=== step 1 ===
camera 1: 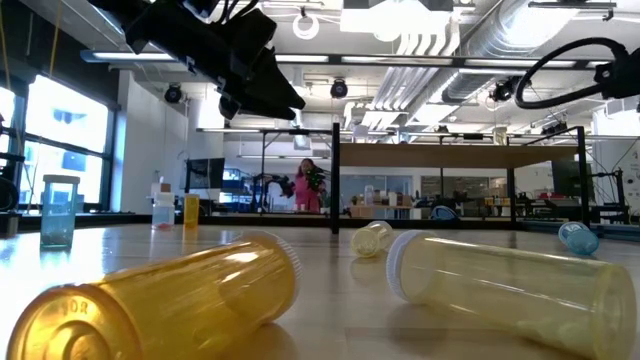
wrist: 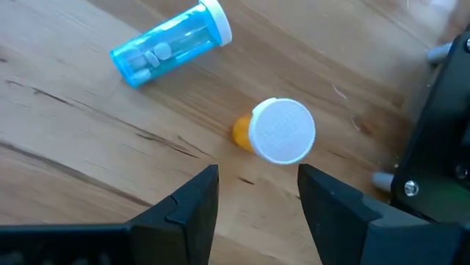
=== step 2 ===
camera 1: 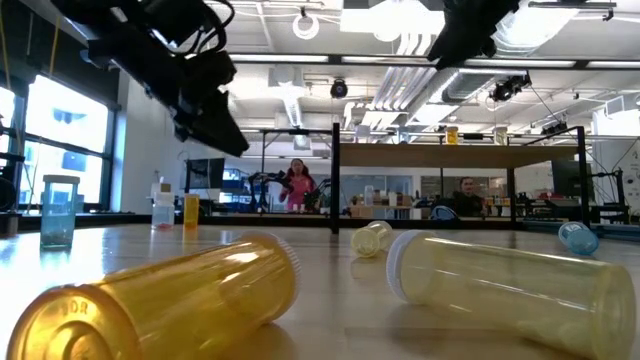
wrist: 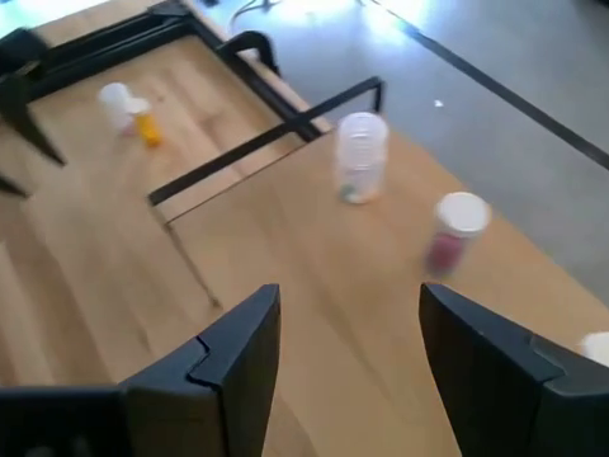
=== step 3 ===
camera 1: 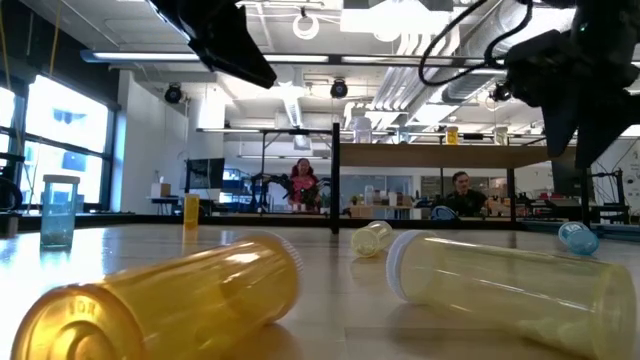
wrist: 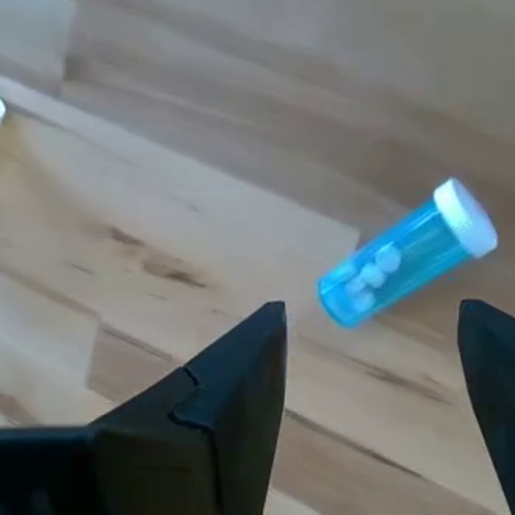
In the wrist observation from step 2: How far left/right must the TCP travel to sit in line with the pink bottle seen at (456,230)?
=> 2.5 in right, roughly.
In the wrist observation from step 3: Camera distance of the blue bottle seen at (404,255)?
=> It's roughly 6.8 in from the lens.
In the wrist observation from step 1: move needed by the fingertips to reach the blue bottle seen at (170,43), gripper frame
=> It needs 1.9 in left, 2.2 in up and 1.6 in forward.
